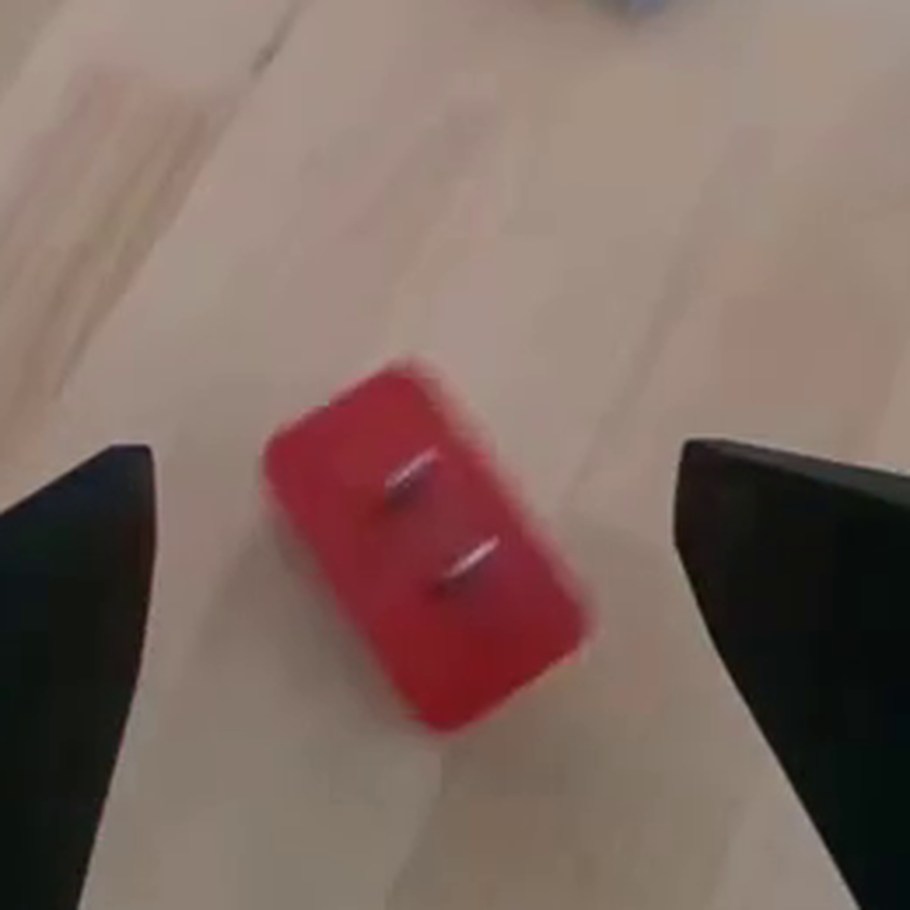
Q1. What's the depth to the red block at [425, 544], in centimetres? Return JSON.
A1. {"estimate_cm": 15.3}

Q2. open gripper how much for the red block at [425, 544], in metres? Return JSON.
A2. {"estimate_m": 0.028}

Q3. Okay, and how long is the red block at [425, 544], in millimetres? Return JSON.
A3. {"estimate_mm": 45}

